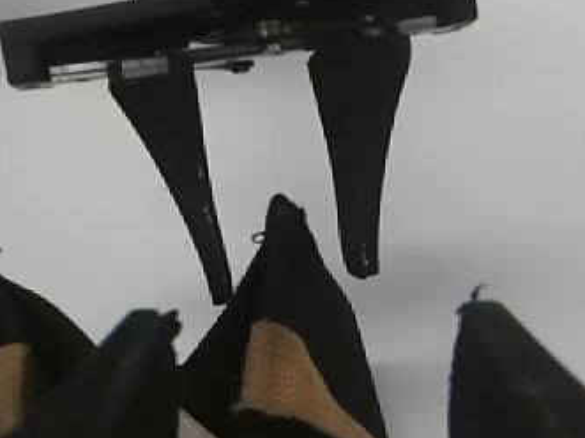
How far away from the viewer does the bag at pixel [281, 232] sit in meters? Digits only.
0.258
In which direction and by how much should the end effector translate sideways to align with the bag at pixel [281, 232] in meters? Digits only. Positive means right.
-0.009
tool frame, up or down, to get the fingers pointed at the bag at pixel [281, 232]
down
